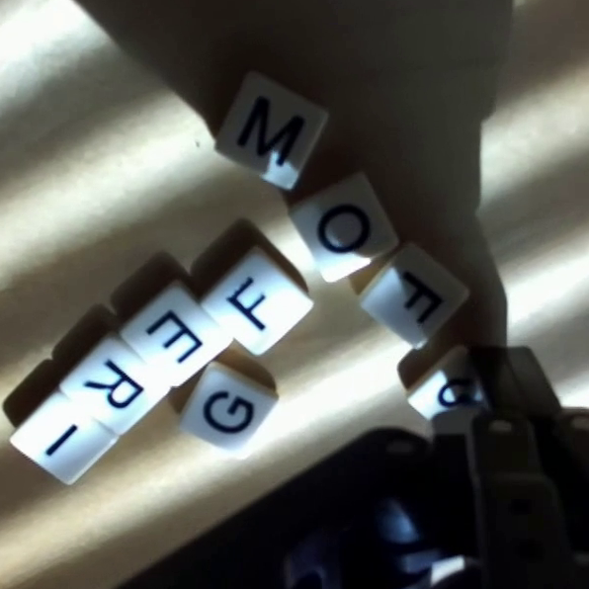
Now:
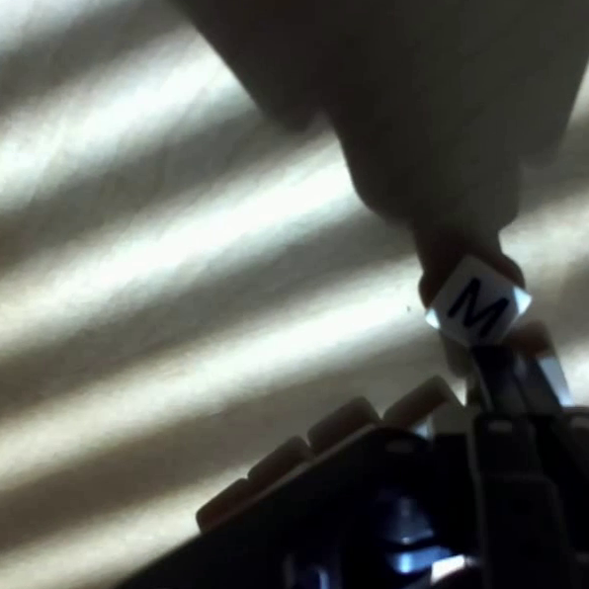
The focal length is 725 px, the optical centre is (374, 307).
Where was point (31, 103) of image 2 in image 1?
out of view
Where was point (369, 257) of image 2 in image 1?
[141, 88]
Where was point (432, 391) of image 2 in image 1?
[239, 235]
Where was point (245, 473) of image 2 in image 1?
[49, 353]
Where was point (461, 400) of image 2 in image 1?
[272, 242]
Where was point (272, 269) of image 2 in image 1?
[31, 113]
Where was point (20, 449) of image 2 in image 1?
out of view
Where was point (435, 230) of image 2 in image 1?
[211, 48]
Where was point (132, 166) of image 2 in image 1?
out of view
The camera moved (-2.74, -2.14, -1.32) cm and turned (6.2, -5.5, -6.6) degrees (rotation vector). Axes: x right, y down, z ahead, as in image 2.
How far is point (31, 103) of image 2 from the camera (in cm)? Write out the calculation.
Match in image 1: out of view, so can't triangulate
Depth by eye ≈ 16.8 cm
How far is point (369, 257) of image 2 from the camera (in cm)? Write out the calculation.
Match in image 1: (141, 88)
Lens distortion: small
Without the rotation = (141, 88) rotated by (-6.2, 5.5, 6.6) degrees = (242, 155)
Shift in x = 242 - 369 = -127 px
Pixels from centre = 242 - 374 = -132 px
Depth = (focal length * move right - pixels from centre * move ahead) / shift = (725 * (-2.74) - (-132) * (-1.32)) / (-127) = (-1986.5 - 174.24) / (-127) = -2160.74 / (-127) = 17.0 cm
